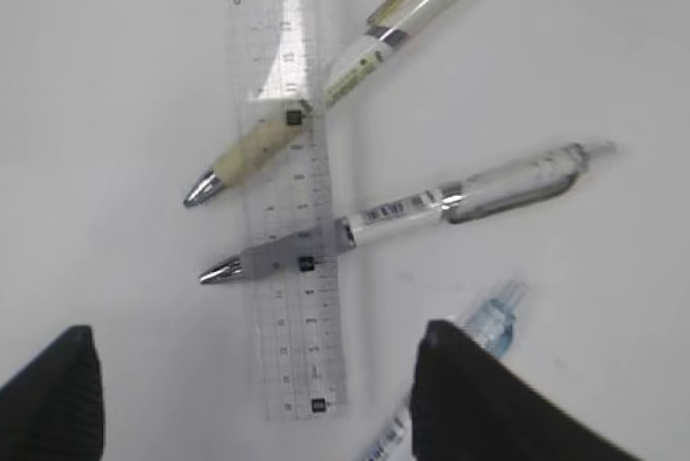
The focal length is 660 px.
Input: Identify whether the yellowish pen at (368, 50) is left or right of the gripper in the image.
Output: With respect to the fingers, the yellowish pen at (368, 50) is located on the right.
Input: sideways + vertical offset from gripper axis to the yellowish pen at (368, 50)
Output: The alignment correction needed for the yellowish pen at (368, 50) in the gripper frame is 4.0 centimeters right and 2.7 centimeters up.
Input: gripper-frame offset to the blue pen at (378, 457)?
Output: In the end effector's own frame, reaching the blue pen at (378, 457) takes a move of 4.5 centimeters right, 10.6 centimeters down and 7.6 centimeters forward.
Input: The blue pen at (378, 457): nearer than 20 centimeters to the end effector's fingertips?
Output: Yes.
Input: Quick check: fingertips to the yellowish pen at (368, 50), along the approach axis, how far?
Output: The yellowish pen at (368, 50) lies ahead of the gripper tips, along the gripper axis, by 12.1 centimeters.
